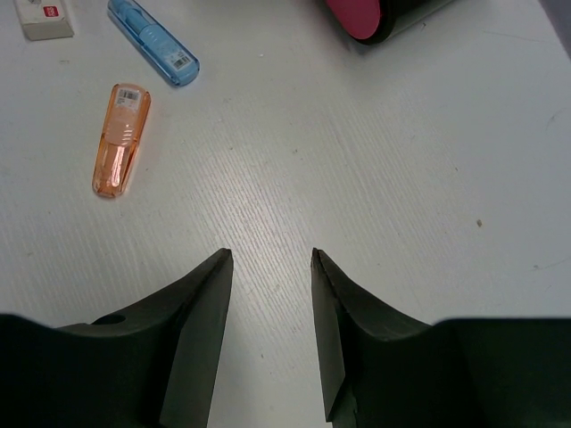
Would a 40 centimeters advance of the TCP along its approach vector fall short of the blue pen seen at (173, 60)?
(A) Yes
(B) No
(B)

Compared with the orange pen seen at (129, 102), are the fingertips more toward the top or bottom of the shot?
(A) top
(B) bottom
(B)

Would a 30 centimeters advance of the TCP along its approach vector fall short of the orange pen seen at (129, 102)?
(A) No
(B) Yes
(A)

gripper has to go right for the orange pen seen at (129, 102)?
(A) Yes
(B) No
(B)

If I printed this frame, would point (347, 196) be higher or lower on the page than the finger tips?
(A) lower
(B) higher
(B)

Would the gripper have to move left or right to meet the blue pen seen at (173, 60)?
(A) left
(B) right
(A)

